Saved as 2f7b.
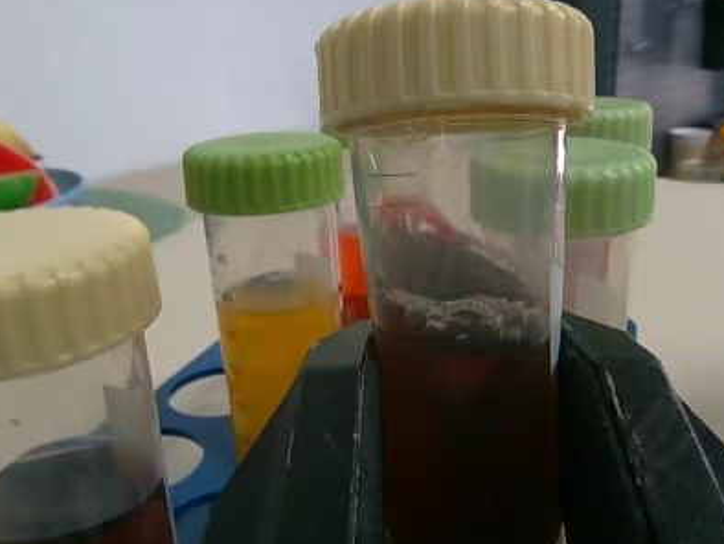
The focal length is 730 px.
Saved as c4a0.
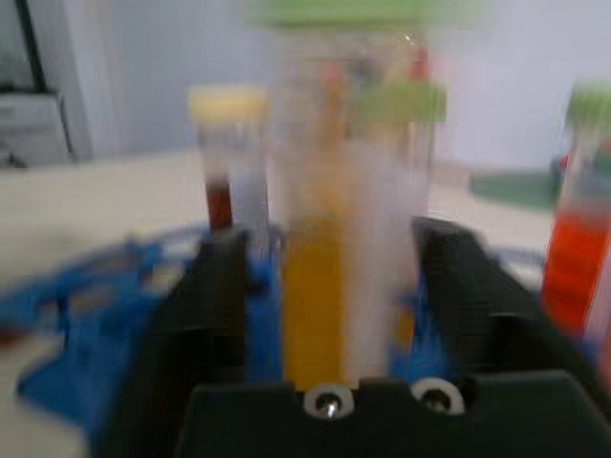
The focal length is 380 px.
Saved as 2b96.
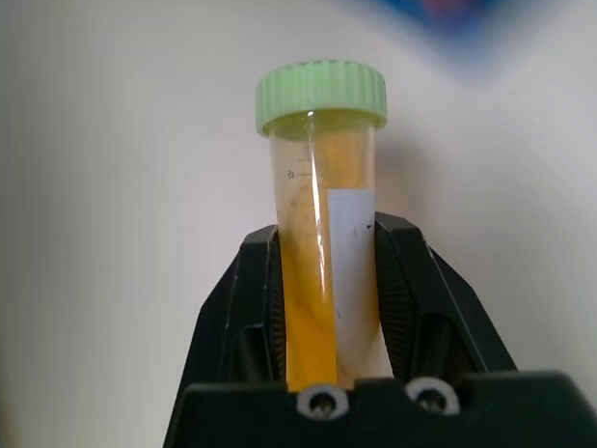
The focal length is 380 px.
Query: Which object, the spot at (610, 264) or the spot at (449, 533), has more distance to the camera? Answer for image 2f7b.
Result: the spot at (610, 264)
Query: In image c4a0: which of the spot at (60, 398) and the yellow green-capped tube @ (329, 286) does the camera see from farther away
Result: the spot at (60, 398)
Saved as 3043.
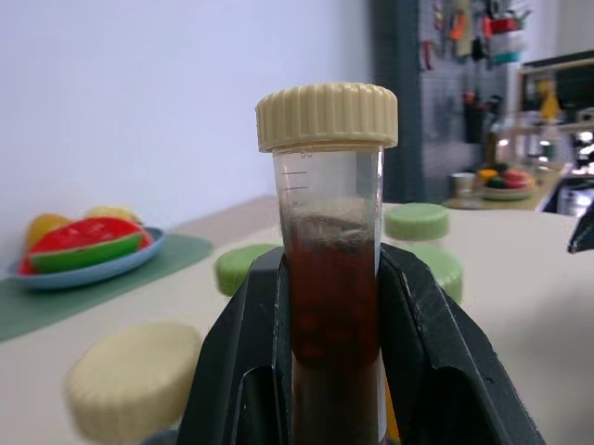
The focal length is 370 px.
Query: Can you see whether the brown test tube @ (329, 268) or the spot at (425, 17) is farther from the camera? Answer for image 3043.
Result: the spot at (425, 17)
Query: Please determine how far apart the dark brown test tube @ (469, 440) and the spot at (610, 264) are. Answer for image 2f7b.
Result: around 62 millimetres
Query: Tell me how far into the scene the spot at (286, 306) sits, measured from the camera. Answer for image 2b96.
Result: around 90 millimetres
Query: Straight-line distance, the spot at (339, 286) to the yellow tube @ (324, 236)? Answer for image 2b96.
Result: around 12 millimetres
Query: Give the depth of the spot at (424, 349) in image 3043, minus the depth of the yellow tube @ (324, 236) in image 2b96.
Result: -24 millimetres
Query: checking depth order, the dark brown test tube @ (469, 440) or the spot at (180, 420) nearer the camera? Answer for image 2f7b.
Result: the dark brown test tube @ (469, 440)
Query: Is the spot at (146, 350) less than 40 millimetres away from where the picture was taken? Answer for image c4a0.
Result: no
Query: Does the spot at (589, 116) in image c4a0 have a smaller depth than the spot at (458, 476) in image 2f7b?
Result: no
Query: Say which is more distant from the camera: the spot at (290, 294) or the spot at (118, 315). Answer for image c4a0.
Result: the spot at (118, 315)
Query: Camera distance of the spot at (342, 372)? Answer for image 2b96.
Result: around 85 millimetres
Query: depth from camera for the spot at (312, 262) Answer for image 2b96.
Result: around 85 millimetres
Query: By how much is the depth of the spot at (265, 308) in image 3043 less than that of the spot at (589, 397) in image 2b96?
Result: 59 millimetres
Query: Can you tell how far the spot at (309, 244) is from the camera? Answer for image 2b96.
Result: around 86 millimetres
